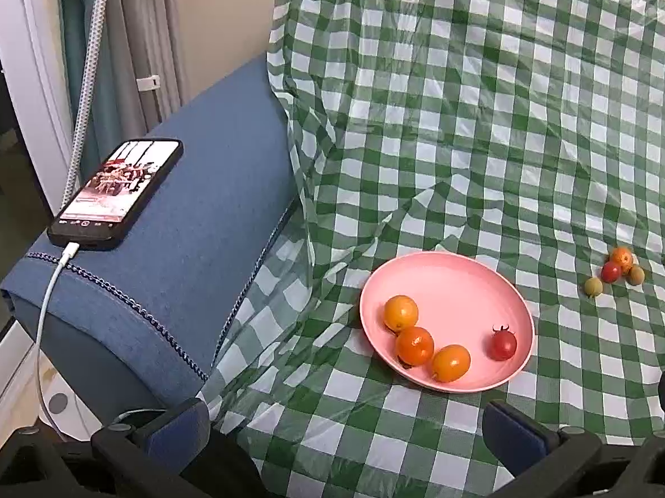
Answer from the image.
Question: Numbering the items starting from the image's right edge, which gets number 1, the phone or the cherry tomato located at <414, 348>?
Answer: the cherry tomato

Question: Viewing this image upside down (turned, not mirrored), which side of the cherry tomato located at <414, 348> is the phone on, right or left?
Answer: right

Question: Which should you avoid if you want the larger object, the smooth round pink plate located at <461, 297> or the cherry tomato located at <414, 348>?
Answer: the cherry tomato

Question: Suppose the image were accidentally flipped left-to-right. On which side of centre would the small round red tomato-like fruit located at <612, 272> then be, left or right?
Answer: left

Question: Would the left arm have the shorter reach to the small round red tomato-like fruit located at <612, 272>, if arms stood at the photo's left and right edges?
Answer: no

